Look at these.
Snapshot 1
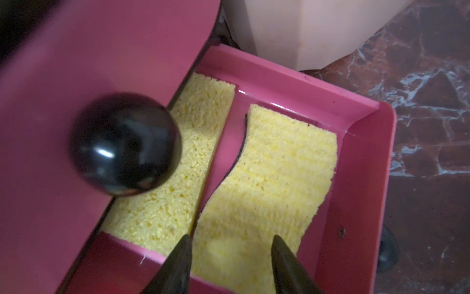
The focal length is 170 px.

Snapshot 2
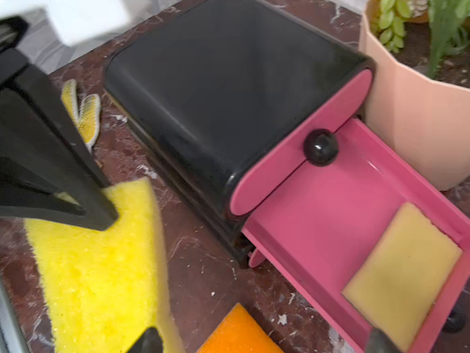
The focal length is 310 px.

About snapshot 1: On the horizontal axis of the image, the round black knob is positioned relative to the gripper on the left.
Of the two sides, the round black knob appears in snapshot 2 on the right.
